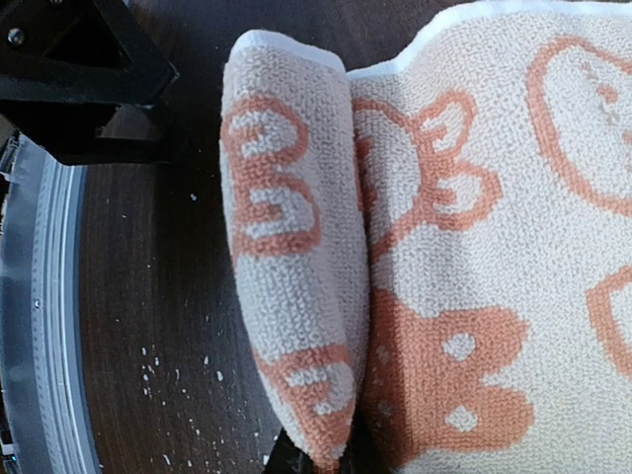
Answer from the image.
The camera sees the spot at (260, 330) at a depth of 71 mm.
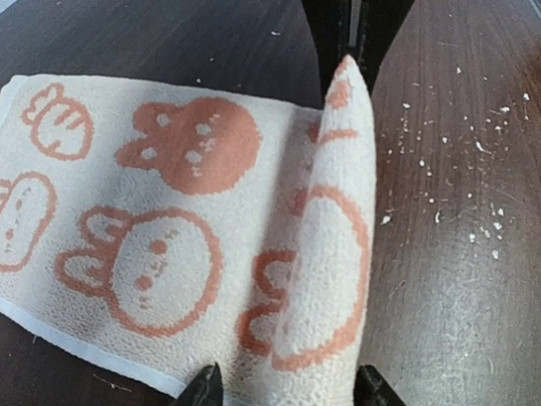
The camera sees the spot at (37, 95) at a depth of 162 mm.
